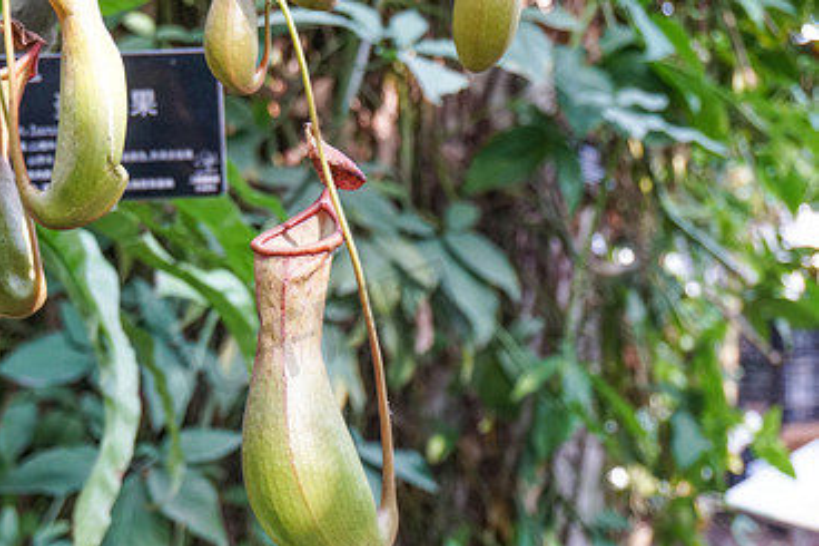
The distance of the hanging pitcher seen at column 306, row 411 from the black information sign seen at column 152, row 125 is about 31.1 cm.
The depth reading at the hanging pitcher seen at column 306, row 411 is 52.6 cm.
